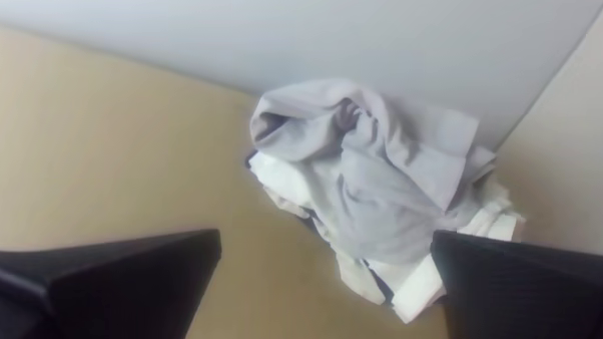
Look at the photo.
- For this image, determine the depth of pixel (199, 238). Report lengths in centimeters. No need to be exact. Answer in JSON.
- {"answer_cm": 10}
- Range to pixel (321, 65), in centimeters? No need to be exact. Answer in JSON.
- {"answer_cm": 64}
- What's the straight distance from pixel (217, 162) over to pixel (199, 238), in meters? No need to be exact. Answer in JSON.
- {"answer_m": 0.36}
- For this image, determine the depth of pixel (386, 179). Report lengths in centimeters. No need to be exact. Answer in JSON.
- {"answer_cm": 29}
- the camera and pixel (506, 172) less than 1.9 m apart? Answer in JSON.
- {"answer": true}
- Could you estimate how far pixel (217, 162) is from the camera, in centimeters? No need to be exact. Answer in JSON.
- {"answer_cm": 45}
